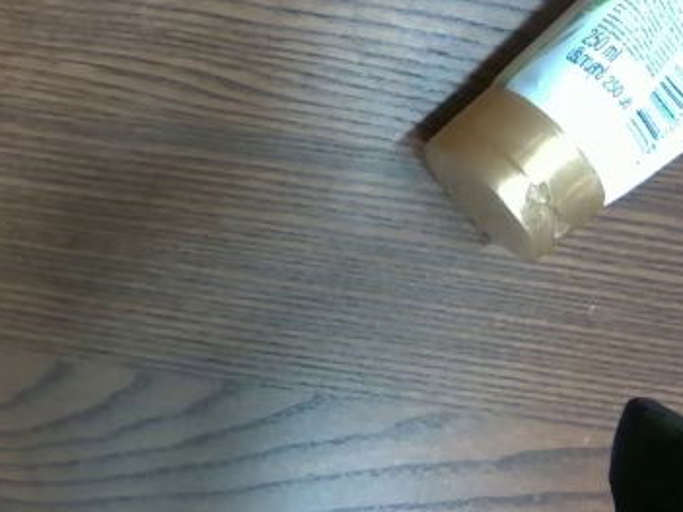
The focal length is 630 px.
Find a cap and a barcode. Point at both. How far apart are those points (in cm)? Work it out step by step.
Cap: pixel (510, 168), depth ~ 17.1 cm
Barcode: pixel (656, 119), depth ~ 17.0 cm
Offset in the image plane ~ 4.1 cm
Depth offset = 17.1 - 17.0 = 0.1 cm
Distance = sqrt(offset in the image plane**2 + depth offset**2) = sqrt(4.1**2 + 0.1**2) = 4.1 cm
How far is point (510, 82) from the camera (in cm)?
18.0
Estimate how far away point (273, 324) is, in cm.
22.8
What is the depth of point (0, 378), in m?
0.235
